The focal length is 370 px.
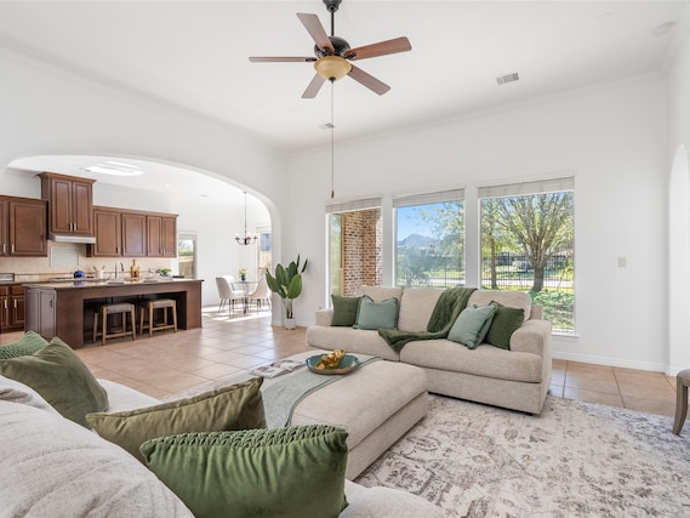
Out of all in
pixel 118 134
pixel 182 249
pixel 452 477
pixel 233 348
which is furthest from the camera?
pixel 182 249

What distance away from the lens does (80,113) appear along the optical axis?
4.03 meters

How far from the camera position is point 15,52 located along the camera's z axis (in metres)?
3.54

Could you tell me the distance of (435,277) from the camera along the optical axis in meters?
5.44

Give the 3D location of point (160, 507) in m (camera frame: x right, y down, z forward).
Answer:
(-0.29, 0.39, 0.57)

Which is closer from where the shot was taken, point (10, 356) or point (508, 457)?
point (10, 356)

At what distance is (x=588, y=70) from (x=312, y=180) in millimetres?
4250

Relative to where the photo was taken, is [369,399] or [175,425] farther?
[369,399]

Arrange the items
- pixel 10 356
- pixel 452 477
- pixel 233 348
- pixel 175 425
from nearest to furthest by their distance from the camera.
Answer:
pixel 175 425
pixel 10 356
pixel 452 477
pixel 233 348

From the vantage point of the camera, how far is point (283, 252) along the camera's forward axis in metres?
6.88

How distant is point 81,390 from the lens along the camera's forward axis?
1.70 meters

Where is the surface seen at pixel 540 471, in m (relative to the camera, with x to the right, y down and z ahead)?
(1.13, 1.23, 2.13)

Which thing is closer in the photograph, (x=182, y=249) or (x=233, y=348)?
(x=233, y=348)

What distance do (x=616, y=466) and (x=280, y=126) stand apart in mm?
5330

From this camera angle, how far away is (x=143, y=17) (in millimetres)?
3018

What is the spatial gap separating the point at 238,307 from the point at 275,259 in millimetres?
3679

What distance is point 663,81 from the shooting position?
396 centimetres

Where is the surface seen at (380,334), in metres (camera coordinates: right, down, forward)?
(0.35, 0.76, 3.69)

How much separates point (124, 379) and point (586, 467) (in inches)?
161

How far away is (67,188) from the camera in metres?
7.22

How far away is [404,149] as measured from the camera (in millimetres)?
5669

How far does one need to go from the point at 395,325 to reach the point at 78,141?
4036 mm

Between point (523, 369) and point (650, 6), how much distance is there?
3.07m
